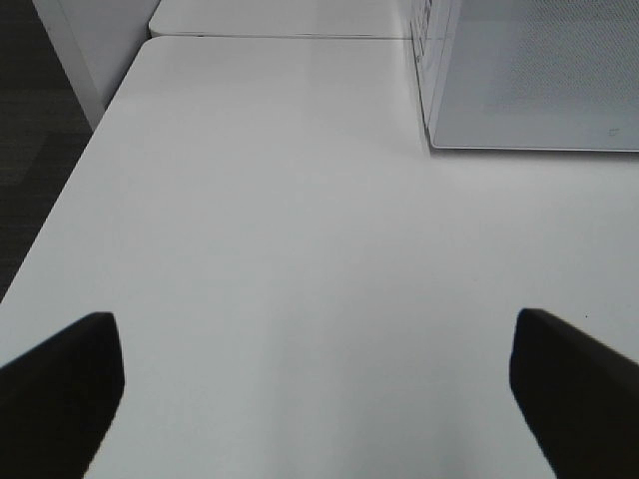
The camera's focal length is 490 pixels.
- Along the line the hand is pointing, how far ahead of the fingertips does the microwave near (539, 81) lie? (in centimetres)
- Looks like 35.3 cm.
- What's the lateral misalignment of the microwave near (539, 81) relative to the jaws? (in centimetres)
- Approximately 20.3 cm to the right.
